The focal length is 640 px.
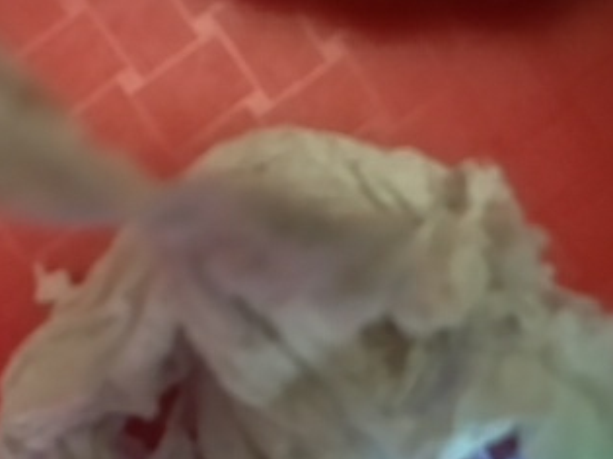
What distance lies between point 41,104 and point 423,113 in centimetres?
4.4

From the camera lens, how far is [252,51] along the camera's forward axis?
75mm

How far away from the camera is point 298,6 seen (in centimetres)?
7.6

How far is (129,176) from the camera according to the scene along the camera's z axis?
74 mm

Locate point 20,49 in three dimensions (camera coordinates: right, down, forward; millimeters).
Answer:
(-32, -20, 72)

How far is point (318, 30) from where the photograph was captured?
76 mm

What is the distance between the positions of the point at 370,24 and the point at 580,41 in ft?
0.084

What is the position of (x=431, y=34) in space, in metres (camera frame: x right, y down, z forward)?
(0.014, -0.023, 0.078)

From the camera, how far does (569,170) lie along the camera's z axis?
0.079 m

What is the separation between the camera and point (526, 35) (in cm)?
7.9

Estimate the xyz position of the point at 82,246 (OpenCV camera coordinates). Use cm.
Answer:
(-2.6, 0.2, 7.4)

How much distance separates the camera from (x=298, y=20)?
0.250 feet

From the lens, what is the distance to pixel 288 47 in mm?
76

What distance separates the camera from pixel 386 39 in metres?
0.077
